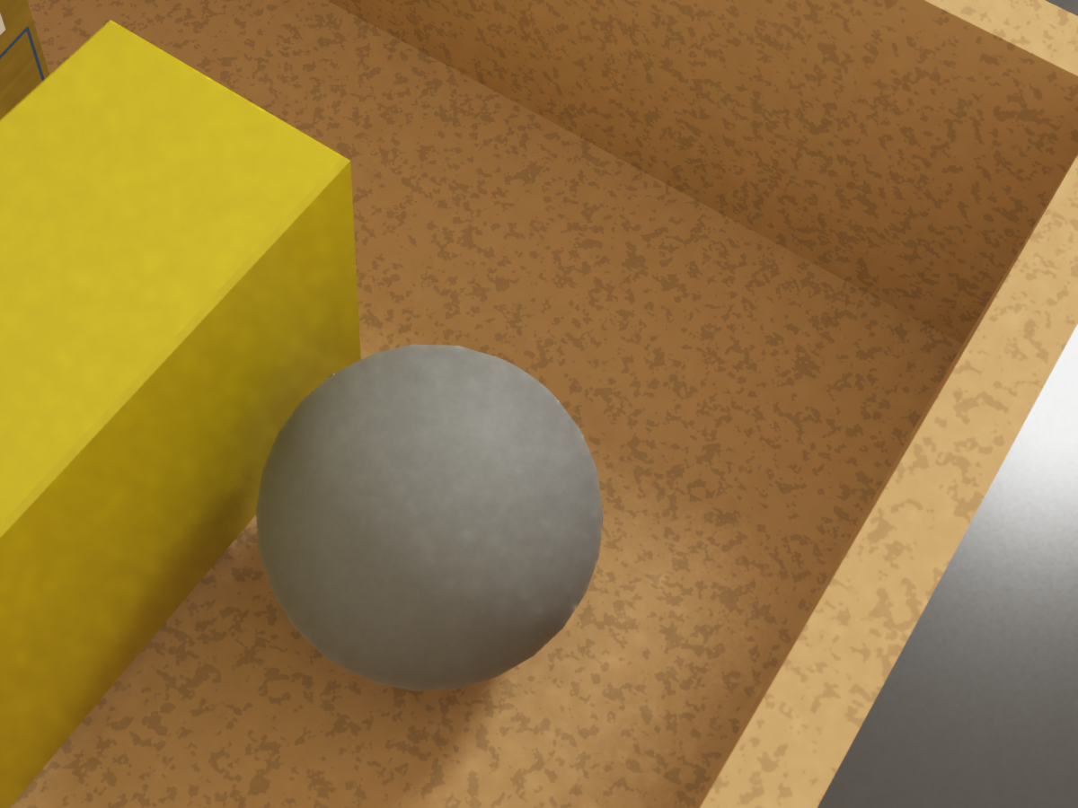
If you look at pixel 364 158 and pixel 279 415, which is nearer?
pixel 279 415

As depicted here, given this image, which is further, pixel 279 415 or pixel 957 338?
pixel 957 338

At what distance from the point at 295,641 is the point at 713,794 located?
10.0 cm

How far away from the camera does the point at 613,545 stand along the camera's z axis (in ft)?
0.882

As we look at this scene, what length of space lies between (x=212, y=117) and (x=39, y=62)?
0.055 m

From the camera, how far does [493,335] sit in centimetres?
28.8

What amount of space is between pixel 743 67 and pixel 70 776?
0.528 feet

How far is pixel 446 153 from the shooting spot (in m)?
0.307

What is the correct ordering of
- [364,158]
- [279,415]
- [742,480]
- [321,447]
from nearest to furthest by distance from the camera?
[321,447]
[279,415]
[742,480]
[364,158]

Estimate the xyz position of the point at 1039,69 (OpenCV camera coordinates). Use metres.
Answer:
(0.075, -0.050, 0.235)

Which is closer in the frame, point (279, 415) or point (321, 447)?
point (321, 447)

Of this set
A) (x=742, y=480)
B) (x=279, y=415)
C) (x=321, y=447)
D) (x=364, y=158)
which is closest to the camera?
(x=321, y=447)

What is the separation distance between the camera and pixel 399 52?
319 millimetres

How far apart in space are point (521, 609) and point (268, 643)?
0.055 m

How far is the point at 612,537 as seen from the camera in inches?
10.62

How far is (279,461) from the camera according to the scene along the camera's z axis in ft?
0.746

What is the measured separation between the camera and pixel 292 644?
256mm

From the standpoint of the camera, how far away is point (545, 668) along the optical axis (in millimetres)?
257

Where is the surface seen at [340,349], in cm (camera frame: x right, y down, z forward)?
(-3.3, -0.9, 25.9)

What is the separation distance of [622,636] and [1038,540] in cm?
7.9

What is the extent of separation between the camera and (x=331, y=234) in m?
0.230

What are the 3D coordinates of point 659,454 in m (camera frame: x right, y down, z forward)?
(0.021, 0.009, 0.278)

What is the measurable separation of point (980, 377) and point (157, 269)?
110 millimetres
